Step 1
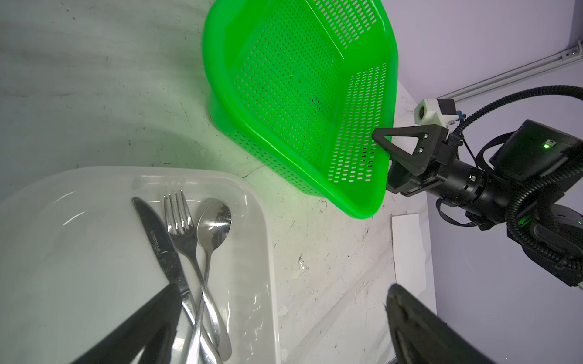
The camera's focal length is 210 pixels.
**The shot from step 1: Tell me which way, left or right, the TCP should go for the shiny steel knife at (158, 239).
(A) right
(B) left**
(B)

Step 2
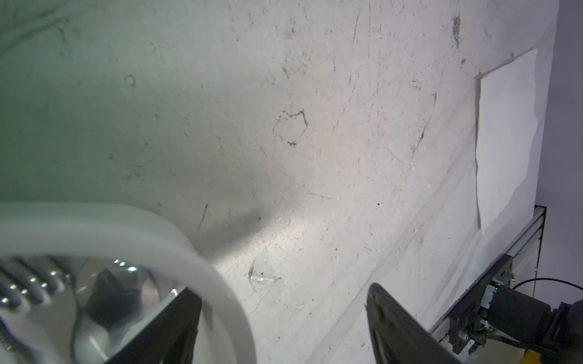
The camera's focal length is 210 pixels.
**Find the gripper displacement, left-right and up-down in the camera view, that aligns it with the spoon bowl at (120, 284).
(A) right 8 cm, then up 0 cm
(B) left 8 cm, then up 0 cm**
(B)

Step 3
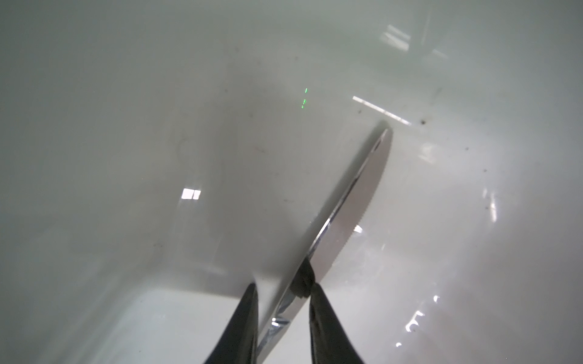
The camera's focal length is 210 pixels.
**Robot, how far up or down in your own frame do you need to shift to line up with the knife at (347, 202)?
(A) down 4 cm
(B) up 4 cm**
(B)

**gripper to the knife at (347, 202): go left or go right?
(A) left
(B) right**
(B)

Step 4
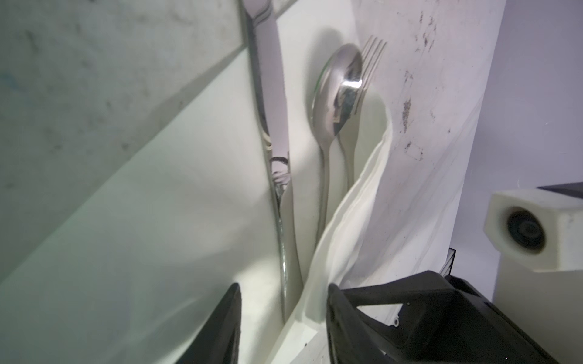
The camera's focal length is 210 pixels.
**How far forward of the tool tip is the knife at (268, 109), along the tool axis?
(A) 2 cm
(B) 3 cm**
(B)

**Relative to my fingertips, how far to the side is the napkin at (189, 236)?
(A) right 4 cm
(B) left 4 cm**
(B)

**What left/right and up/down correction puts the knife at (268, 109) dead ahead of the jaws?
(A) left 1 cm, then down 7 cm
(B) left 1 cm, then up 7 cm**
(B)

